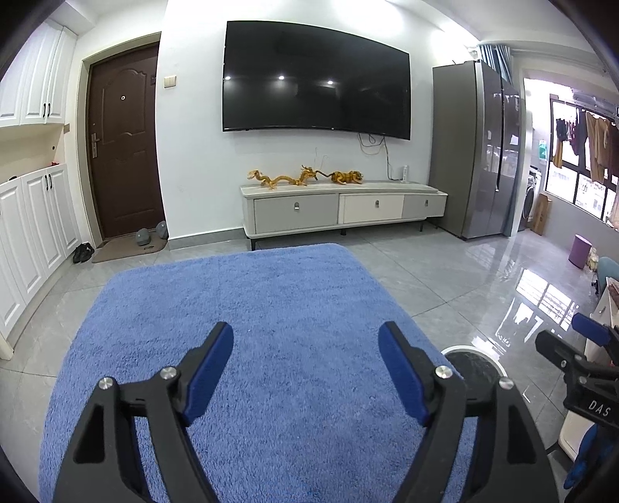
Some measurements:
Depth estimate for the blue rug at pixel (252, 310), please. about 37.1 centimeters
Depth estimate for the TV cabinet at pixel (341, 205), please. about 165.1 centimeters
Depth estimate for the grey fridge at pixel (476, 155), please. about 153.2 centimeters
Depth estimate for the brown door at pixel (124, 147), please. about 157.9 centimeters
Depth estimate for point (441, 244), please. about 182.2 centimeters
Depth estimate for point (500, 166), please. about 162.6 centimeters
